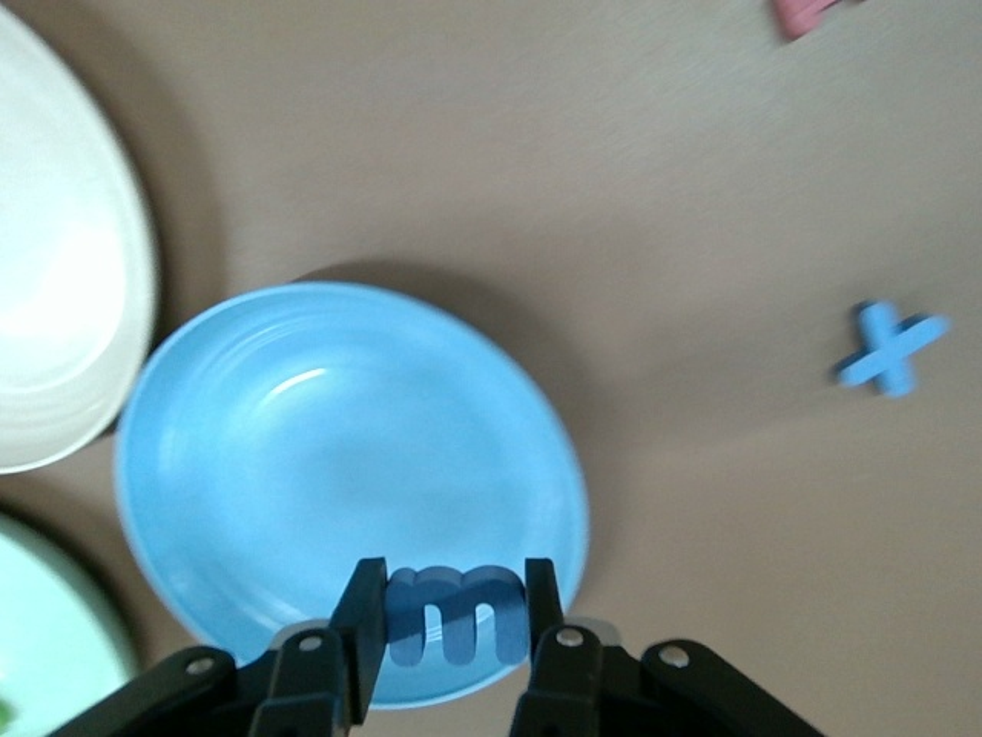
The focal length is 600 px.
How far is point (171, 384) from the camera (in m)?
0.244
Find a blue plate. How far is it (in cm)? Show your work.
Pixel: (338, 461)
Opposite edges: (117, 499), (560, 423)
Apparent size = sqrt((560 - 117)^2 + (499 - 423)^2) = 449 px
Real size: about 19.3 cm
Distance from the camera = focal length * real size / apparent size = 600 * 19.3 / 449 = 25.8 cm
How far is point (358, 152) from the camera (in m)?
0.224
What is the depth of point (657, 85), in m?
0.207
